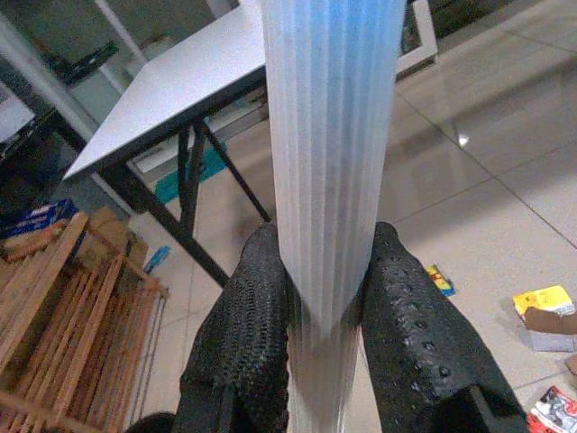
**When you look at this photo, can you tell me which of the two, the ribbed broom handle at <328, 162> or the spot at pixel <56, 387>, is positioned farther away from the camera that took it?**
the spot at pixel <56, 387>

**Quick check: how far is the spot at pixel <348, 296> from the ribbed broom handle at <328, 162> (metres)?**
approx. 0.031 metres

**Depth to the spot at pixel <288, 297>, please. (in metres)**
approx. 0.082 metres

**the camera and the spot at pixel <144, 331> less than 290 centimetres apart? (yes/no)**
yes

